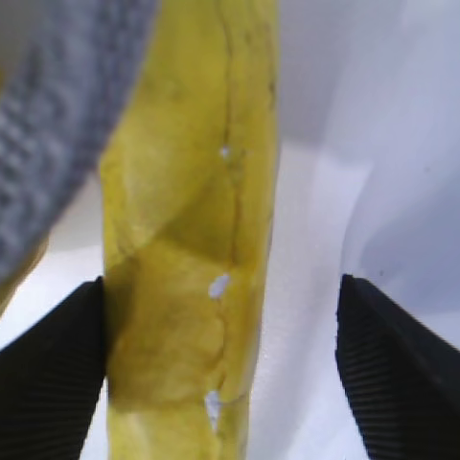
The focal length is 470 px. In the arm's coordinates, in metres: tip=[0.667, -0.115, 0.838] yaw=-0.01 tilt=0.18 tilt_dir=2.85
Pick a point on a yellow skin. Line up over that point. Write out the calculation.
Yellow skin: pixel (190, 162)
Where the gripper would land: (220, 311)
Offset right in the picture: about -0.004 m
Offset up in the picture: about 0.043 m
Picture right, in the arm's axes = (cos(yaw), sin(yaw)) = (cos(-0.01), sin(-0.01)) = (1.000, -0.010)
Picture up, in the arm's axes = (-sin(yaw), cos(yaw)) = (0.010, 1.000)
Move = offset right * picture right + offset up * picture up = -0.004 * (1.000, -0.010) + 0.043 * (0.010, 1.000) = (-0.004, 0.043) m
Goal = tip + move = (0.667, -0.115) + (-0.004, 0.043) = (0.663, -0.072) m
Length of the move = sqrt((-0.004)^2 + 0.043^2) = 0.043 m
Already lined up (within 0.02 m)? 0.043 >= 0.02, so no
